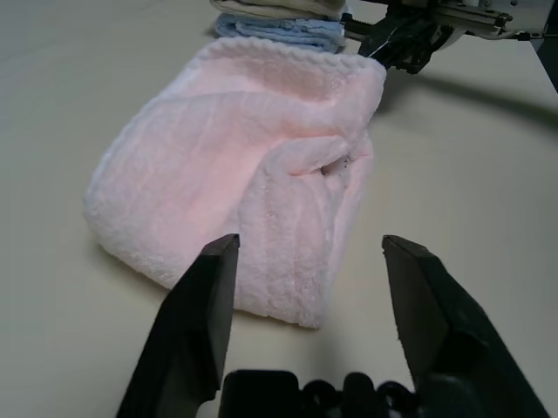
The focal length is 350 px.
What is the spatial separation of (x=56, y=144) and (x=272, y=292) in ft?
0.706

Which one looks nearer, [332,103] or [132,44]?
[332,103]

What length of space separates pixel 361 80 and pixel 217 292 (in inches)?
6.93

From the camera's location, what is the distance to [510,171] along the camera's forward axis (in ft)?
0.948

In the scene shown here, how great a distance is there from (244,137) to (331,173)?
6.0 cm

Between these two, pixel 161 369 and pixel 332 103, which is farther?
pixel 332 103

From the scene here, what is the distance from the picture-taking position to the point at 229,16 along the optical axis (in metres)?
0.438

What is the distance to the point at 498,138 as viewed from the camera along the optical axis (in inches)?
12.92

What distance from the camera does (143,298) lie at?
0.588ft

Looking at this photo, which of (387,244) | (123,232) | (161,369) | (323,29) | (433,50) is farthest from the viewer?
(323,29)

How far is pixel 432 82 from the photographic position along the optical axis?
16.07 inches

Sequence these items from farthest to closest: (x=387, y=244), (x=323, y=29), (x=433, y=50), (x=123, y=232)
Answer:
1. (x=323, y=29)
2. (x=433, y=50)
3. (x=123, y=232)
4. (x=387, y=244)

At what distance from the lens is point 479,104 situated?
37.8 centimetres

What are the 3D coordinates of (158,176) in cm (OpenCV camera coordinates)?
(-6.4, -2.0, 18.2)

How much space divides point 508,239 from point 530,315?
59 millimetres

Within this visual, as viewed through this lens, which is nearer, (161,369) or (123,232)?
(161,369)

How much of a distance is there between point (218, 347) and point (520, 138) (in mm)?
368

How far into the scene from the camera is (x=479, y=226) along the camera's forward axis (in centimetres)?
23.8

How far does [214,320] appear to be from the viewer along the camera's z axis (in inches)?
3.04

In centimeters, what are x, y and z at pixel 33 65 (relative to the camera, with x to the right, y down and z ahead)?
(-25.8, -15.6, 35.8)

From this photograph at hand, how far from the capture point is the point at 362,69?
21.3 centimetres

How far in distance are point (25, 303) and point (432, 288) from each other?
0.190 m

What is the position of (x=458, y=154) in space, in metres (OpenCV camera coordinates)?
(0.156, -0.052, 0.302)
